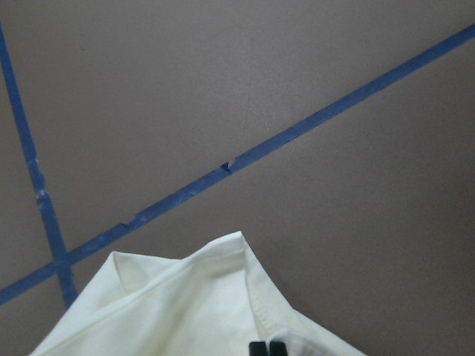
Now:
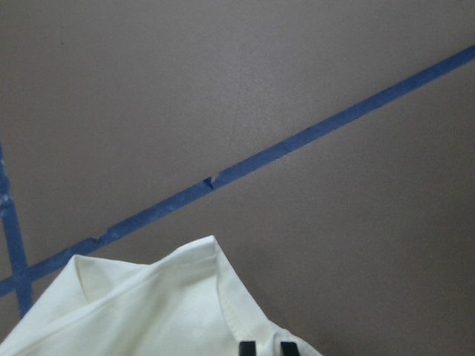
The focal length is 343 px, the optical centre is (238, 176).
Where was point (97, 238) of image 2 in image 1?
[127, 223]
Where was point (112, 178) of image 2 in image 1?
[137, 169]
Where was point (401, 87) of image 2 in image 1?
[403, 69]
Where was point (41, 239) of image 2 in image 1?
[76, 227]
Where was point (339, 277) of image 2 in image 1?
[351, 246]
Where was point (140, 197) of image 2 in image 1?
[164, 185]
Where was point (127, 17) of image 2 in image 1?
[141, 21]
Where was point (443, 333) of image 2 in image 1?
[451, 291]
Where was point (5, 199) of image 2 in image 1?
[42, 194]
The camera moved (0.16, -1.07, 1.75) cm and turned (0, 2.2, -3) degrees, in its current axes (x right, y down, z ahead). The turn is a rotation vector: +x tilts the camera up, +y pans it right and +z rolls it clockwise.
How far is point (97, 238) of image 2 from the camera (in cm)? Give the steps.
In image 1: (127, 223)
Lens distortion: small
Without the rotation = (127, 223) rotated by (0, -2.2, 3) degrees = (110, 217)
Parallax in y = 217 - 238 = -21 px
Pixels from centre = 217 - 176 = 41 px
Depth = (focal length * move down - pixels from centre * move ahead) / parallax = (343 * (-1.07) - 41 * 1.75) / (-21) = (-367.01 - 71.75) / (-21) = -438.76 / (-21) = 20.9 cm
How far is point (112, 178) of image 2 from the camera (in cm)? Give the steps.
In image 1: (137, 169)
Lens distortion: small
Without the rotation = (137, 169) rotated by (0, -2.2, 3) degrees = (123, 163)
Parallax in y = 163 - 178 = -15 px
Pixels from centre = 163 - 176 = -13 px
Depth = (focal length * move down - pixels from centre * move ahead) / parallax = (343 * (-1.07) - (-13) * 1.75) / (-15) = (-367.01 - (-22.75)) / (-15) = -344.26 / (-15) = 23.0 cm
